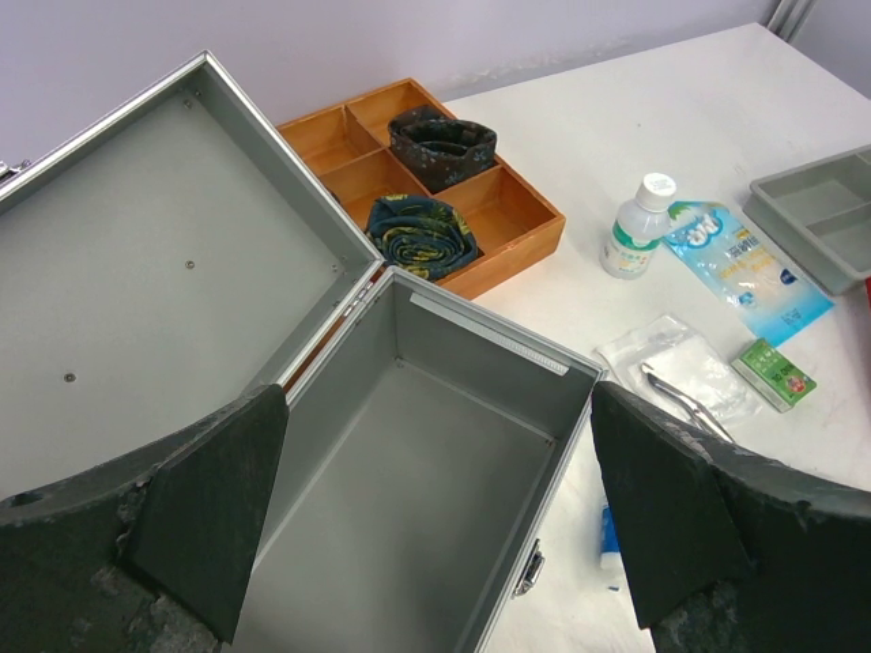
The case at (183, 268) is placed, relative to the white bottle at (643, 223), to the left in this shot.
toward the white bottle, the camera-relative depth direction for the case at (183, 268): farther
